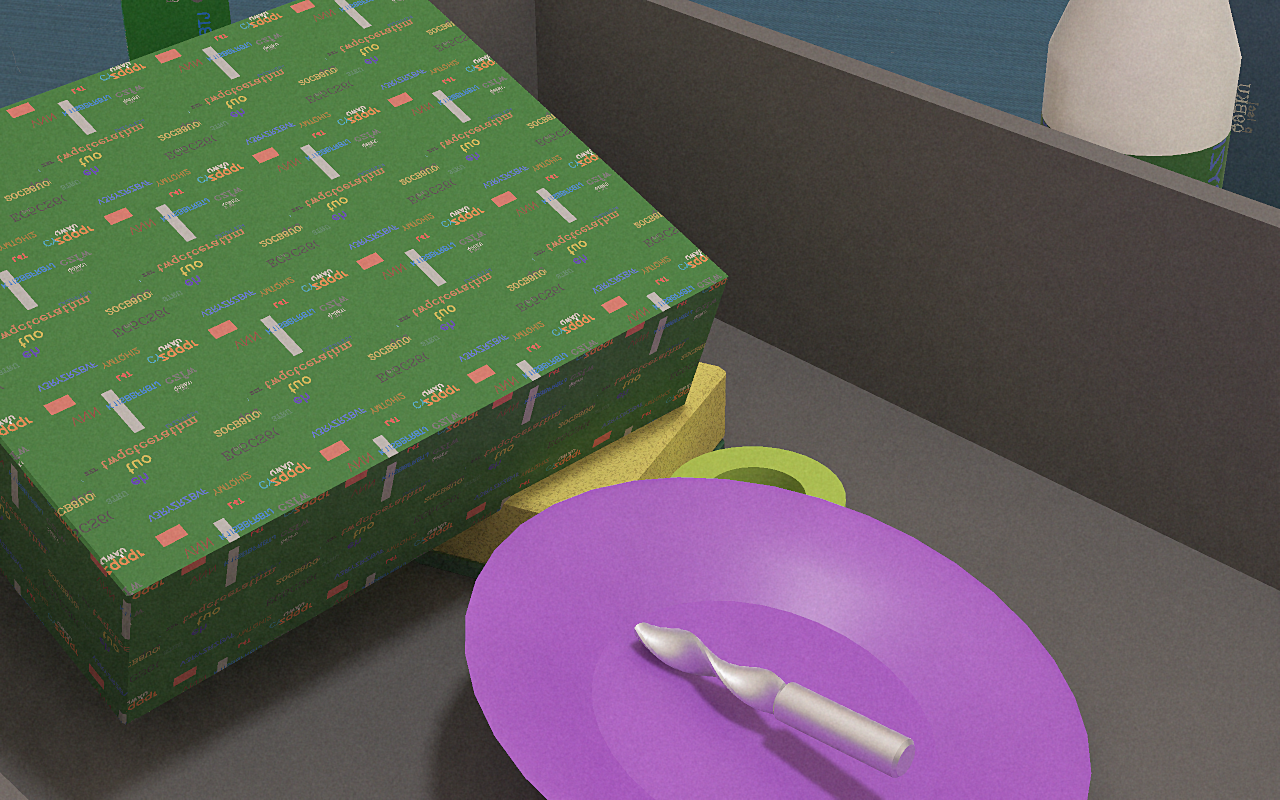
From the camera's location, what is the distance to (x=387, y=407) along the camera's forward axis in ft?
1.849

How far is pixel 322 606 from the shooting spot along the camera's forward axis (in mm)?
585

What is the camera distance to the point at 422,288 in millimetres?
595

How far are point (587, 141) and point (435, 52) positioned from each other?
150 millimetres

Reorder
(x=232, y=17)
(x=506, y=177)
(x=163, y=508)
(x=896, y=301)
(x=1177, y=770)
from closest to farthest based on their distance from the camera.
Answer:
(x=163, y=508) → (x=1177, y=770) → (x=506, y=177) → (x=896, y=301) → (x=232, y=17)

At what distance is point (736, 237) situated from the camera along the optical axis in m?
0.763

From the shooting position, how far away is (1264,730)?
58.1 cm

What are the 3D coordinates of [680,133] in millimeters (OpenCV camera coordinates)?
(15, -99, 765)

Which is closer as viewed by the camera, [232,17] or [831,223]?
[831,223]

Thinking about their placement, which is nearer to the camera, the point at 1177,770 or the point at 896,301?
the point at 1177,770

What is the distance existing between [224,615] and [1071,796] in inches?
8.96

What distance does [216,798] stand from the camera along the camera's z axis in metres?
0.559

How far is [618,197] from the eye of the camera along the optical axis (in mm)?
638

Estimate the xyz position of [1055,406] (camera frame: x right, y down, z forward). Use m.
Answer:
(0.136, 0.002, 0.678)

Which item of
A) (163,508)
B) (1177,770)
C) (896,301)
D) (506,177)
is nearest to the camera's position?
(163,508)

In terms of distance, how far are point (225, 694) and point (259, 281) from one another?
12.0 centimetres

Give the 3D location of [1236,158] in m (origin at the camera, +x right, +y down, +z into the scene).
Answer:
(0.214, -0.087, 0.742)

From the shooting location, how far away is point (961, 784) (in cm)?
55.3

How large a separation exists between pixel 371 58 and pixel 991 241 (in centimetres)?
20.8

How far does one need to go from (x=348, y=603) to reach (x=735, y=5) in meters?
0.635

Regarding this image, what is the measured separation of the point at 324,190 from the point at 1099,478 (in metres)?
0.266

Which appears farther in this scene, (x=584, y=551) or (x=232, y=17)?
(x=232, y=17)

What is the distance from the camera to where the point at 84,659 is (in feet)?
1.811
